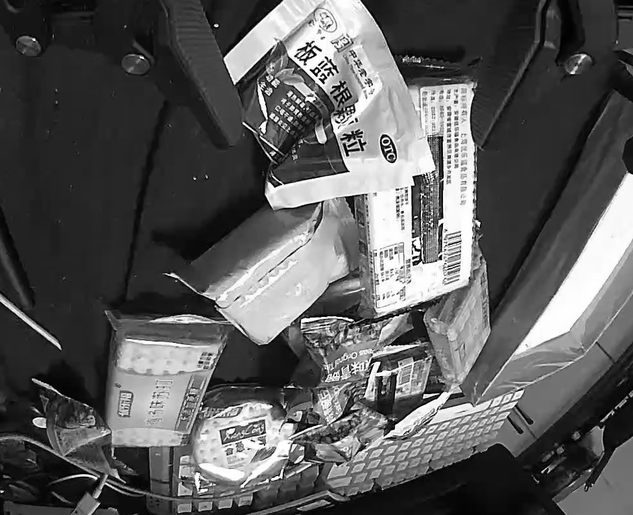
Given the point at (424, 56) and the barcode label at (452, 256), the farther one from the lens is the barcode label at (452, 256).
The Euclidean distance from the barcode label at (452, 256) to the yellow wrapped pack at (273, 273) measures 8.2 centimetres.
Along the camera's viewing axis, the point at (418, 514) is 37.1 centimetres out.
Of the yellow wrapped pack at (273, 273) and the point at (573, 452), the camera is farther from the point at (573, 452).
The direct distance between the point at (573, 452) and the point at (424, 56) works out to 156.5 centimetres.
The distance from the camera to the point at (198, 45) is 7.7 centimetres.
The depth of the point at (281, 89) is 11.9 centimetres.
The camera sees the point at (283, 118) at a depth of 12.6 centimetres.
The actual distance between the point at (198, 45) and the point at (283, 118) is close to 5.2 centimetres.
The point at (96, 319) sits 16.6 centimetres from the camera.
